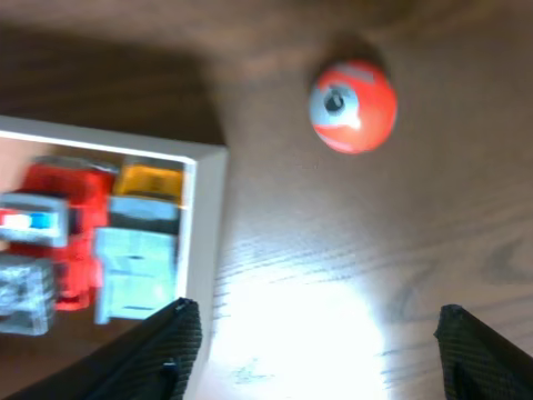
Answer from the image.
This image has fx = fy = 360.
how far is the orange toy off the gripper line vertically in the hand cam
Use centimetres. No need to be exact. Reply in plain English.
It's 4 centimeters up.

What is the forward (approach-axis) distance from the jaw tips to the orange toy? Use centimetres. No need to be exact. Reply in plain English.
The orange toy is 15 centimeters ahead.

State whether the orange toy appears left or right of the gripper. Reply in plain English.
Right, judging by the image.

